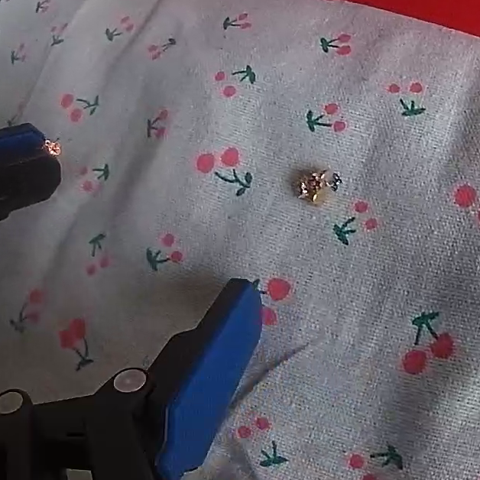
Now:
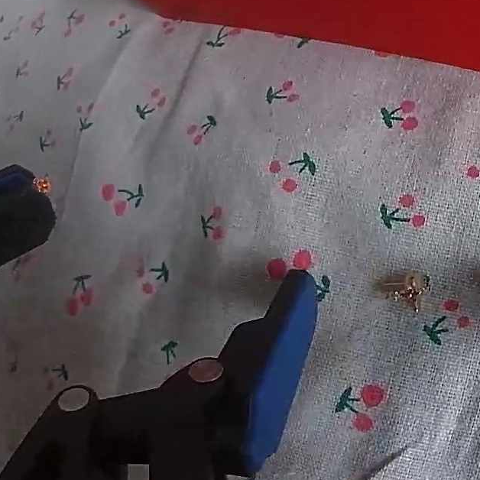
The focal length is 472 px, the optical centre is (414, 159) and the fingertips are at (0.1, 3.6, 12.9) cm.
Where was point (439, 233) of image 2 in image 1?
[357, 138]
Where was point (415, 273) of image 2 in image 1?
[330, 174]
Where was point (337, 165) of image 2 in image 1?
[274, 77]
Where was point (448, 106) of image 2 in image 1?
[379, 40]
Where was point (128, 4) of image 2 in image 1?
out of view
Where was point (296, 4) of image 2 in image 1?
out of view
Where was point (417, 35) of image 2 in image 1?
out of view
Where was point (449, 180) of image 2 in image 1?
[372, 94]
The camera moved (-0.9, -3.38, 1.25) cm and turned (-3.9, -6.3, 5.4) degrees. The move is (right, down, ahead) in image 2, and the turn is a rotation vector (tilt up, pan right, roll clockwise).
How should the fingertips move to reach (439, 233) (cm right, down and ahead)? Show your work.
Same point in image 1: (357, 138)
Lens distortion: small
With the camera's turn undone = (357, 138) rotated by (3.9, 6.3, -5.4) degrees = (406, 109)
Shift in y = 109 - 233 = -124 px
Pixels from centre = 109 - 159 = -50 px
Depth = (focal length · move down - pixels from centre · move ahead) / shift = (472 · (-3.38) - (-50) · 1.25) / (-124) = (-1595.36 - (-62.5)) / (-124) = -1532.86 / (-124) = 12.4 cm
Right of the camera = (x - centre x) · depth / focal length = (439 - 414) · 12.4 / 472 = 0.7 cm
Down from the camera = (y - centre y) · depth / focal length = (233 - 159) · 12.4 / 472 = 1.9 cm
From the fingertips = (right, down, depth) - fingertips = (0.7, 1.9, 12.4) - (0.1, 3.6, 12.9) = (0.6, -1.7, -0.5) cm
If I closed now, would that point be between the fingertips? maybe
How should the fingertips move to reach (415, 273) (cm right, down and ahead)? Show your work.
Same point in image 1: (330, 174)
Lens distortion: small
With the camera's turn undone = (330, 174) rotated by (3.9, 6.3, -5.4) degrees = (383, 147)
Shift in y = 147 - 273 = -126 px
Pixels from centre = 147 - 159 = -12 px
Depth = (focal length · move down - pixels from centre · move ahead) / shift = (472 · (-3.38) - (-12) · 1.25) / (-126) = (-1595.36 - (-15)) / (-126) = -1580.36 / (-126) = 12.5 cm
Right of the camera = (x - centre x) · depth / focal length = (415 - 414) · 12.5 / 472 = 0.0 cm
Down from the camera = (y - centre y) · depth / focal length = (273 - 159) · 12.5 / 472 = 3.0 cm
From the fingertips = (right, down, depth) - fingertips = (0.0, 3.0, 12.5) - (0.1, 3.6, 12.9) = (-0.1, -0.6, -0.4) cm
If I closed now, would that point be between the fingertips? yes
